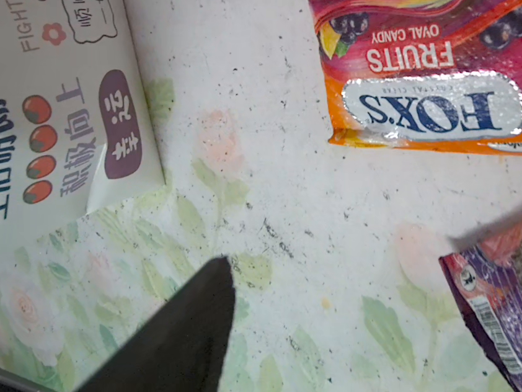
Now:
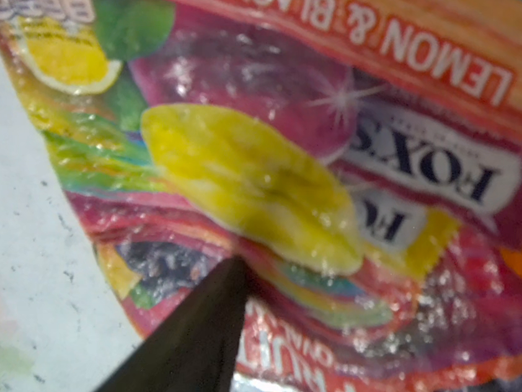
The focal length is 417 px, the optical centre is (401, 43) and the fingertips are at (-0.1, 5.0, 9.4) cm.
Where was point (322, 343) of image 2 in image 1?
[433, 22]
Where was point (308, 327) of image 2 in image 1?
[425, 17]
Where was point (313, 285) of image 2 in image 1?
out of view
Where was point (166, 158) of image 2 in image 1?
out of view
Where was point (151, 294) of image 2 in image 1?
[345, 44]
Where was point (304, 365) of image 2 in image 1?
[421, 47]
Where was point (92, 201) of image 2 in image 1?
[320, 0]
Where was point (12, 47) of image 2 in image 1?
out of view
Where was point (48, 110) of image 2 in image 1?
out of view
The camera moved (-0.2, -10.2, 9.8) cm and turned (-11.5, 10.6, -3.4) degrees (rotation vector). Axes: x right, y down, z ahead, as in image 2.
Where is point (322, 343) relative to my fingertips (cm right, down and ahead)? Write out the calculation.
Match in image 1: (433, 22)
Lens distortion: small
Corrected for the turn = (433, 22) rotated by (11.5, -10.6, 3.4) degrees = (359, -65)
Parallax in y = -65 - 343 = -408 px
Pixels from centre = -65 - 43 = -108 px
Depth = (focal length * move down - pixels from centre * move ahead) / parallax = (417 * (-10.2) - (-108) * 9.8) / (-408) = (-4253.4 - (-1058.4)) / (-408) = -3195 / (-408) = 7.8 cm
Right of the camera ~ -1.5 cm
Down from the camera ~ 5.3 cm
Offset = (right, down, depth) - fingertips = (-1.5, 5.3, 7.8) - (-0.1, 5.0, 9.4) = (-1.4, 0.3, -1.6) cm
Between the fingers? yes
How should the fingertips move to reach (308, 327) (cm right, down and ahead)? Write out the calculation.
Match in image 1: (425, 17)
Lens distortion: small
Corrected for the turn = (425, 17) rotated by (11.5, -10.6, 3.4) degrees = (351, -71)
Parallax in y = -71 - 327 = -398 px
Pixels from centre = -71 - 43 = -114 px
Depth = (focal length * move down - pixels from centre * move ahead) / parallax = (417 * (-10.2) - (-114) * 9.8) / (-398) = (-4253.4 - (-1117.2)) / (-398) = -3136.2 / (-398) = 7.9 cm
Right of the camera ~ -1.8 cm
Down from the camera ~ 5.0 cm
Offset = (right, down, depth) - fingertips = (-1.8, 5.0, 7.9) - (-0.1, 5.0, 9.4) = (-1.7, 0.0, -1.5) cm
Between the fingers? yes
